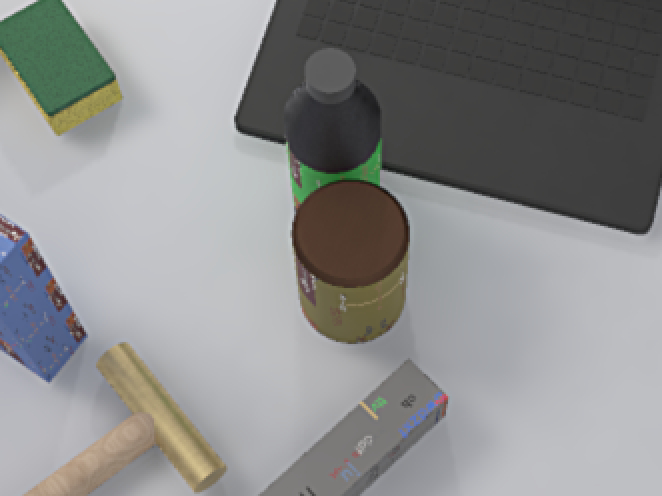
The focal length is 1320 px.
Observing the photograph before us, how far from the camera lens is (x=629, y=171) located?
3.081 ft

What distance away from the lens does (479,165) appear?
3.096 feet

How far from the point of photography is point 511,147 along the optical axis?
3.114 feet

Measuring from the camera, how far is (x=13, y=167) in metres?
0.966

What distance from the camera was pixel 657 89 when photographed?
966 millimetres

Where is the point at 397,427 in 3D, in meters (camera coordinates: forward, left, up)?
(0.834, -0.042, -0.114)

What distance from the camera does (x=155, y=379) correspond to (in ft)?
2.876

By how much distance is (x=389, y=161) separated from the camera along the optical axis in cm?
94.7

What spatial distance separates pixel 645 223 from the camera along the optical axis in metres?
0.922

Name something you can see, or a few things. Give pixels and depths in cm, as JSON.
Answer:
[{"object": "bottle", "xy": [331, 127], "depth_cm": 80.5}, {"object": "laptop", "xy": [509, 7], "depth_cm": 99.6}]

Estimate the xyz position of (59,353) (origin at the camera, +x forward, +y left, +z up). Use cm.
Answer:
(88.4, 18.0, -7.0)
